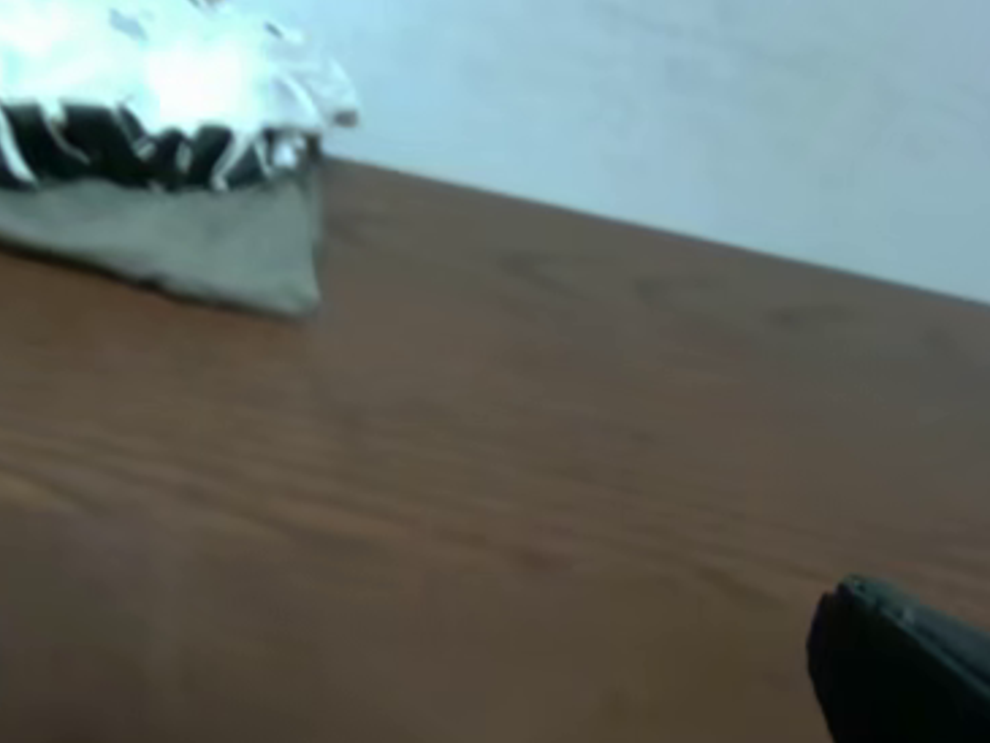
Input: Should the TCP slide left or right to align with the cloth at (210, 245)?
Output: left
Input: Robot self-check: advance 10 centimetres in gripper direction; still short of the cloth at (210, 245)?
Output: yep
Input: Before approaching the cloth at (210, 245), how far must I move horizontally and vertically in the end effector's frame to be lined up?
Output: left 9.2 centimetres, down 8.3 centimetres
